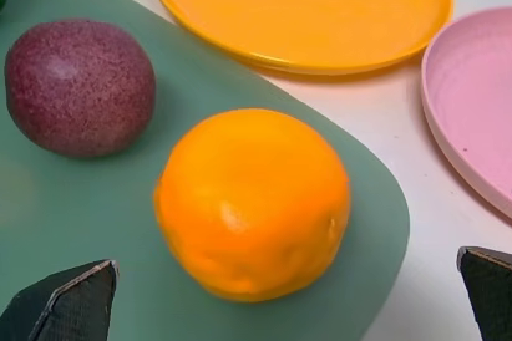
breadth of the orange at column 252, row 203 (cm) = 7.1
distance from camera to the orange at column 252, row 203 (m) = 0.162
